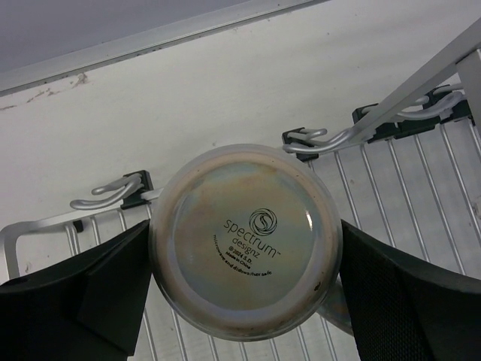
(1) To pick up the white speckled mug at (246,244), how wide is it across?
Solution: 3.2 in
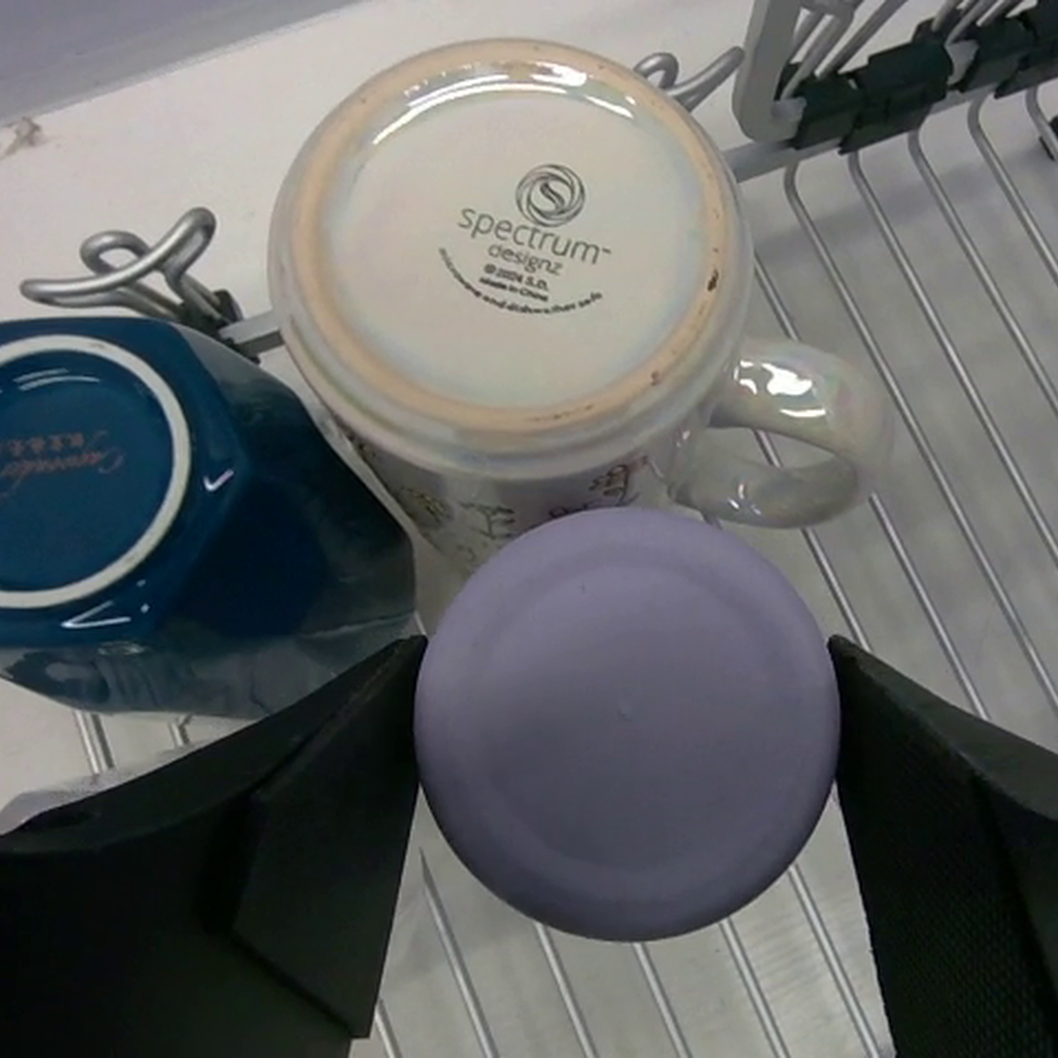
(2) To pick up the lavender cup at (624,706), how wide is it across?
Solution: 2.4 in
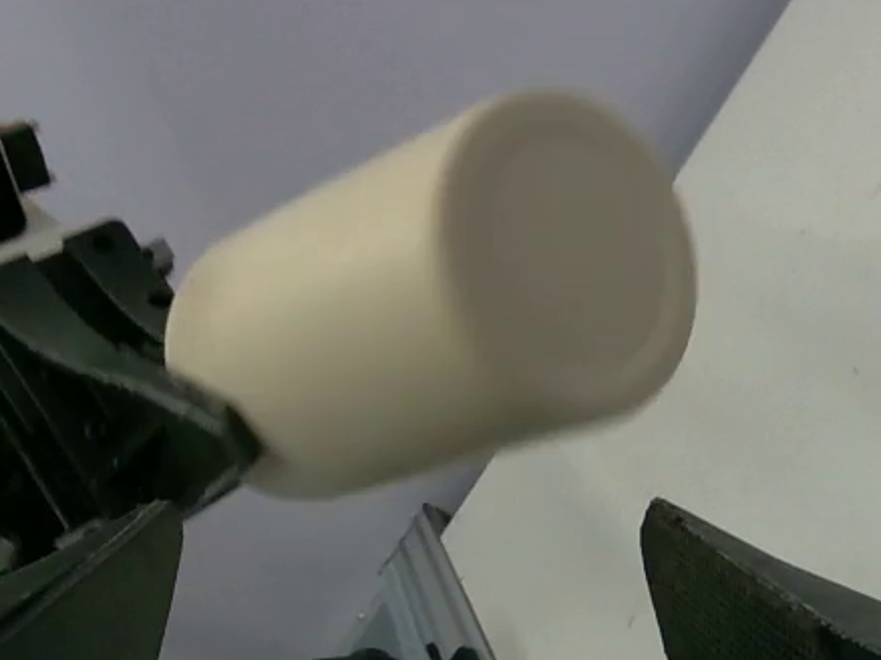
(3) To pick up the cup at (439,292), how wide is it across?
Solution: 2.6 in
